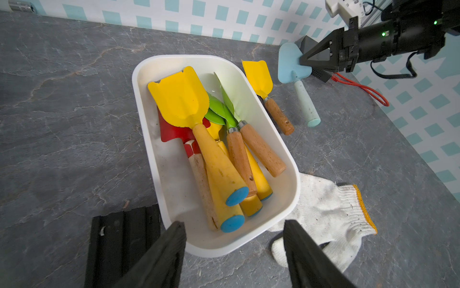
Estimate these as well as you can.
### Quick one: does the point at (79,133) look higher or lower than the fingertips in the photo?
higher

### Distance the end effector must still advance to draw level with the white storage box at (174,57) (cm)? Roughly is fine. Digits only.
20

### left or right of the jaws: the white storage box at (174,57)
left

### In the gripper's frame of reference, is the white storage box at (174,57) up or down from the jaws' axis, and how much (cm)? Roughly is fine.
up 8

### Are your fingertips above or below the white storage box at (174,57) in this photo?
below

